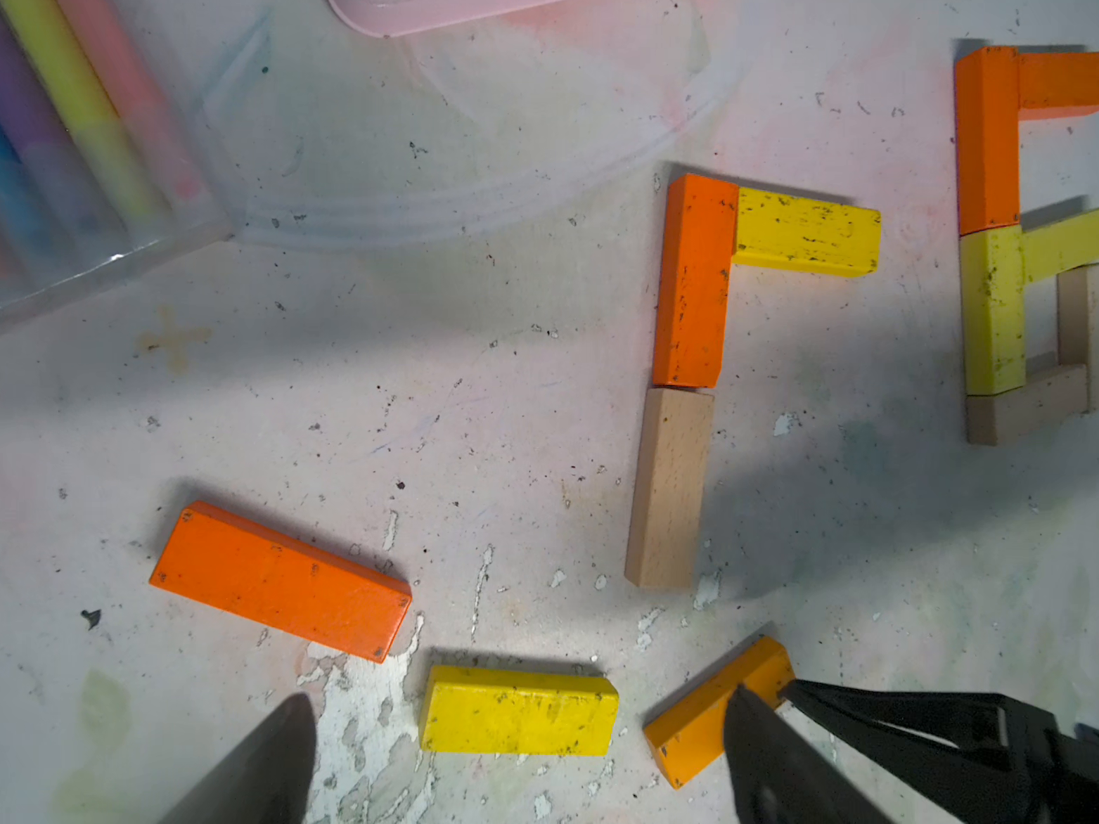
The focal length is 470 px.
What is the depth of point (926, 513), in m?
0.292
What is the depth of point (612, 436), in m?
0.225
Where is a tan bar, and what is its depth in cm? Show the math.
Location: (669, 491)
Opposite edges: (635, 484), (703, 492)
Apparent size = √((703 - 635)² + (492 - 484)²) = 68 px
True size ≈ 3.3 cm
Depth = focal length · true size / apparent size = 470 · 3.3 / 68 = 22.8 cm
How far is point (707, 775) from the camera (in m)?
0.261
